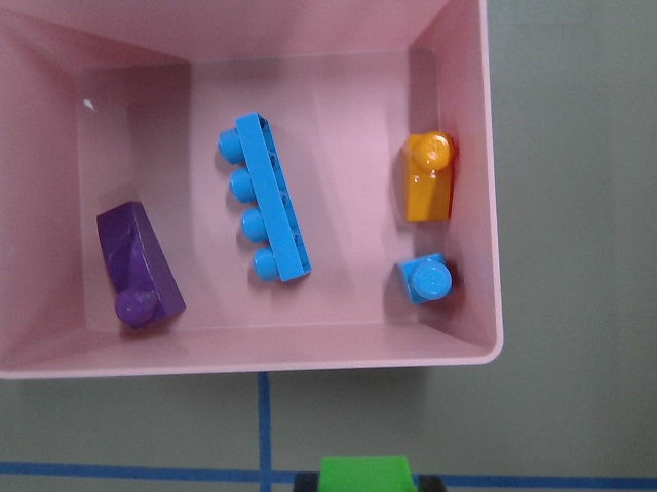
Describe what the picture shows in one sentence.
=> A pink open box holding purple, blue and orange toy bricks sits on a grey surface marked with blue lines, with a green object at the bottom edge by the gripper.
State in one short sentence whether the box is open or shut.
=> The box is open.
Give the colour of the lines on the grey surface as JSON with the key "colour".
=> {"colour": "blue"}
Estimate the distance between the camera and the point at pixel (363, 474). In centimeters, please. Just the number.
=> 15.8
